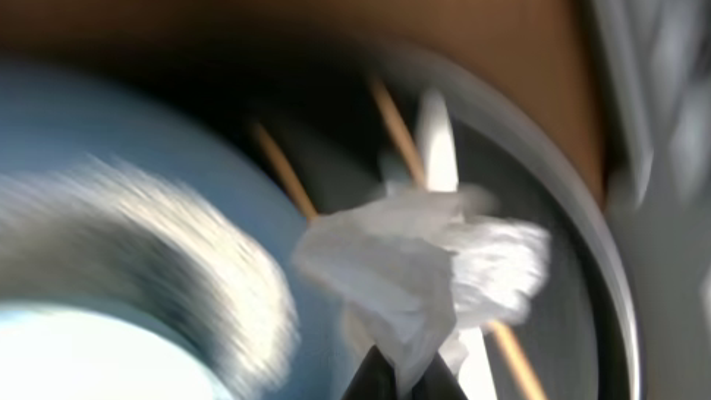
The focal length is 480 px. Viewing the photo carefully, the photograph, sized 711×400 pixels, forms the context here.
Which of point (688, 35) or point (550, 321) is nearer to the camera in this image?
point (688, 35)

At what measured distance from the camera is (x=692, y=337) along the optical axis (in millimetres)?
222

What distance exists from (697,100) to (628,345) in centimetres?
13.4

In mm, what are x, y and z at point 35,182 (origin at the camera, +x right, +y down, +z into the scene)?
(-121, -7, 194)

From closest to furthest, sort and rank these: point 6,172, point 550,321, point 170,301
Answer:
point 6,172 < point 170,301 < point 550,321

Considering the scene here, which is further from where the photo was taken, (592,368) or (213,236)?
(592,368)

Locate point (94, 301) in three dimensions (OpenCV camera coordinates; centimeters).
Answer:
(-10.7, 4.2, 20.7)

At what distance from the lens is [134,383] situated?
213mm

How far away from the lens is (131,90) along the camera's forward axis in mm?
223

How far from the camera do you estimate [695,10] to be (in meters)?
0.18

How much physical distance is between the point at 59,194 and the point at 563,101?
245 millimetres

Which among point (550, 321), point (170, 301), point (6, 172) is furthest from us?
point (550, 321)

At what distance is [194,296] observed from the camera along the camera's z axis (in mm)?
219

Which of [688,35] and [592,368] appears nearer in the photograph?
[688,35]

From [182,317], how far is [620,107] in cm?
23.5

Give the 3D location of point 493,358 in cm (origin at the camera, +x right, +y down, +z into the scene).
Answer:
(7.3, 8.4, 24.7)

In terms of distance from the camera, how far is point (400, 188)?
236 mm

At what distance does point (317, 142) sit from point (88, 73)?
103 mm

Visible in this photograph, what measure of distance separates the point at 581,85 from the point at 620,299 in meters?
0.12

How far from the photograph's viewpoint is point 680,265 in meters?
0.22

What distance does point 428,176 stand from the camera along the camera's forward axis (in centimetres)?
23.3

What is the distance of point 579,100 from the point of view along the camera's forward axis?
0.845ft
